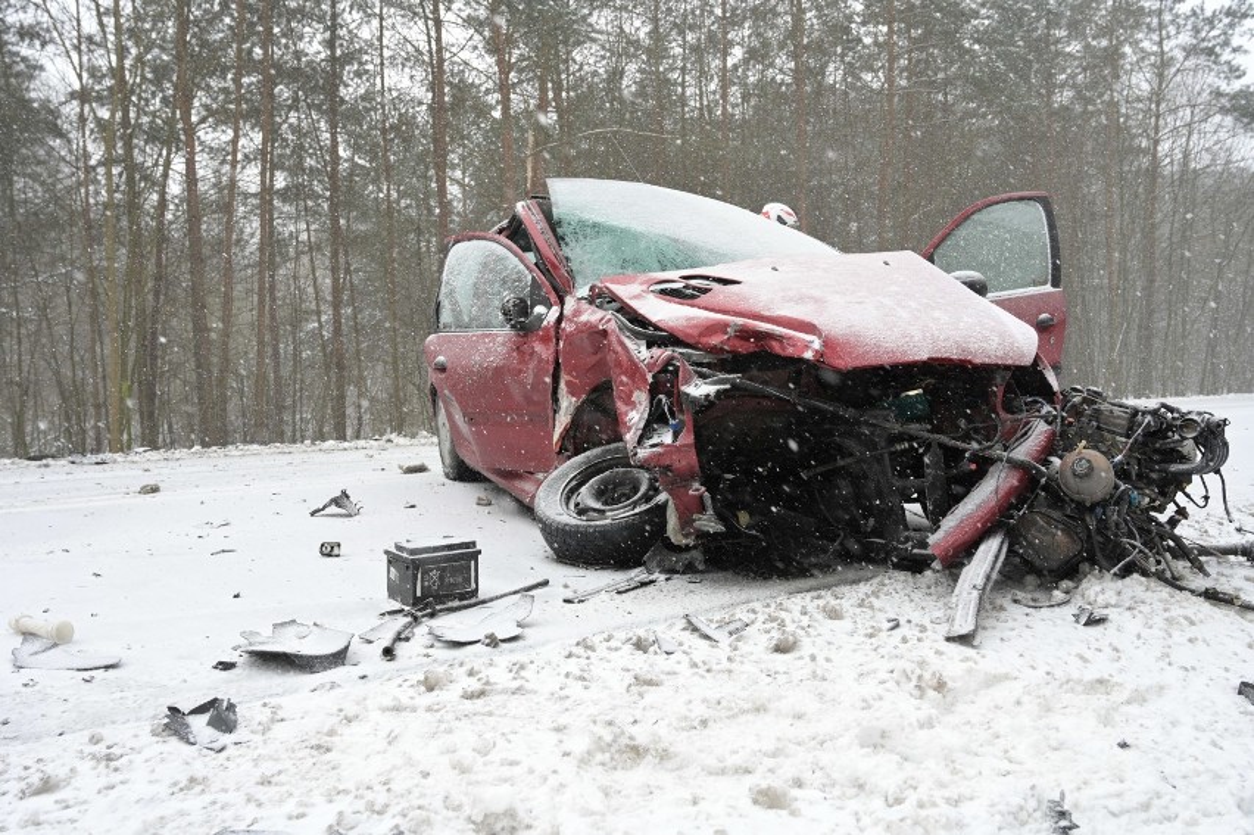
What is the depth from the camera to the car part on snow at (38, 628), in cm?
283.4
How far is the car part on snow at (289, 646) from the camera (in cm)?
269.3
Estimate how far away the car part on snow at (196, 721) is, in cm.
214.3
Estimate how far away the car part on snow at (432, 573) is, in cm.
325.8
